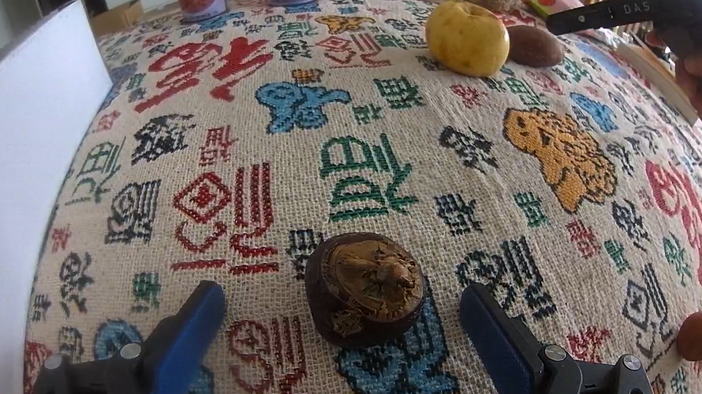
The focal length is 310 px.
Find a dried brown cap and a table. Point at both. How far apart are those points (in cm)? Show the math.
Dried brown cap: pixel (365, 287), depth ≈ 9.2 cm
Table: pixel (444, 150), depth ≈ 16.2 cm
Offset across the image ≈ 7.4 cm
Depth offset = 16.2 - 9.2 = 7.0 cm
Distance = √(offset across the image² + depth offset²) = √(7.4² + 7.0²) = 10.2 cm
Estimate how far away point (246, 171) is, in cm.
15.3
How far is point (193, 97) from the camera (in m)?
0.20
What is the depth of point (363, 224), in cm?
13.4
